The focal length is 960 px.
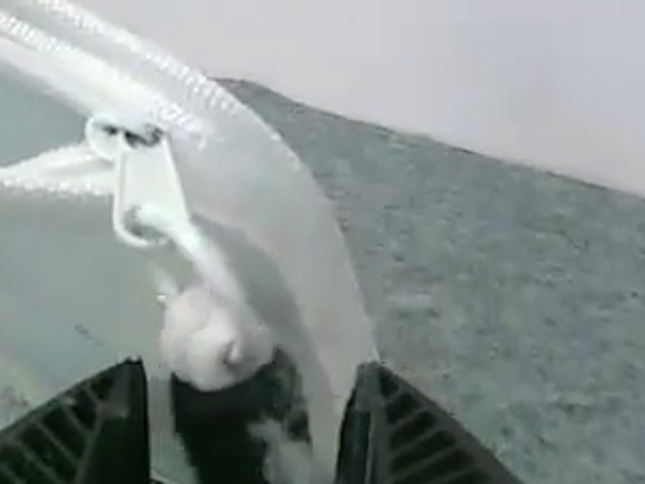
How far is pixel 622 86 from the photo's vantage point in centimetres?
46.4

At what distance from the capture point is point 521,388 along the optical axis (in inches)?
14.09

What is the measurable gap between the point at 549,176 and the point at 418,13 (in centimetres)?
10.5

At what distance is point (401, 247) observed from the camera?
42.4 centimetres

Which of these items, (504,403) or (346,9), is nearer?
(504,403)

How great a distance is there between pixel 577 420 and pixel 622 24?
0.196m

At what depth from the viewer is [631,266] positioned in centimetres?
42.2

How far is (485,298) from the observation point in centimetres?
39.9

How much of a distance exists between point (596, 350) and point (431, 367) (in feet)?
0.211

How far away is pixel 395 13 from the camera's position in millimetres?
501

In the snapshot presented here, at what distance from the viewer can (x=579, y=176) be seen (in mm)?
497

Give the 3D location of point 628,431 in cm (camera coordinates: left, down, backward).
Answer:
(-10.4, 6.4, -34.6)

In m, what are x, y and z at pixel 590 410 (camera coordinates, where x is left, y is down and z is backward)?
(-0.093, 0.058, -0.352)

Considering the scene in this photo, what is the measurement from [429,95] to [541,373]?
0.647 ft

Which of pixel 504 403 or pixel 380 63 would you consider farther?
pixel 380 63

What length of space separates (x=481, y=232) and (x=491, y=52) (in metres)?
0.104

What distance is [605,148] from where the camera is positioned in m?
0.484

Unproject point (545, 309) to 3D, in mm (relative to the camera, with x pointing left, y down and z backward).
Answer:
(-88, 26, -396)

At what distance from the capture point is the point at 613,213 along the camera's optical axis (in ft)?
1.486

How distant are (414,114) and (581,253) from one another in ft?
0.449

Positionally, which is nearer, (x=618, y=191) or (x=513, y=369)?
(x=513, y=369)
